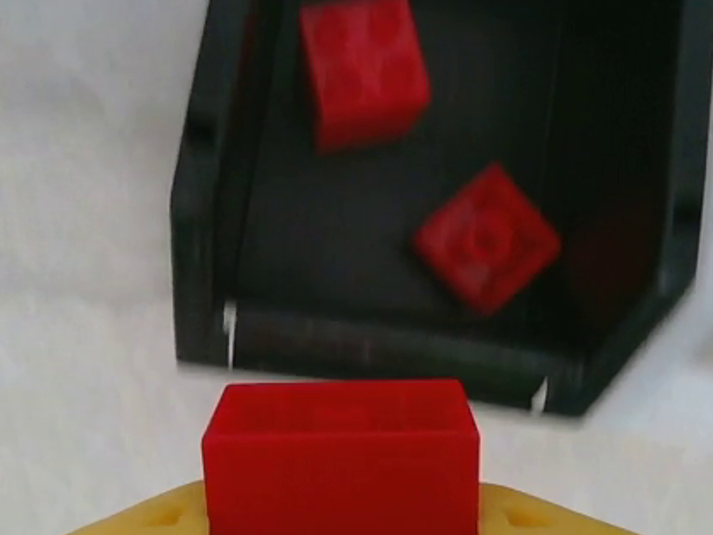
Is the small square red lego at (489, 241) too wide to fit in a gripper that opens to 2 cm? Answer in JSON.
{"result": true}

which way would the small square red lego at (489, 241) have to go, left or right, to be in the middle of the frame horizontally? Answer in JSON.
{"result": "left"}

